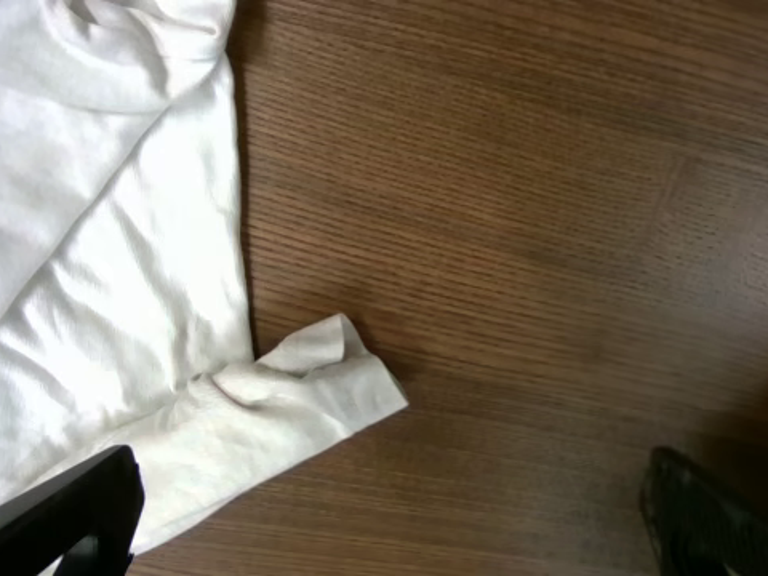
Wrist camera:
<question>Does the ray from the fingers go within 5 cm of the white garment @ column 66, row 320?
Options: Yes | No</question>
<answer>No</answer>
<question>At what distance from the camera does the white garment @ column 66, row 320 appear?
Options: 9 cm | 18 cm | 5 cm</question>
<answer>18 cm</answer>
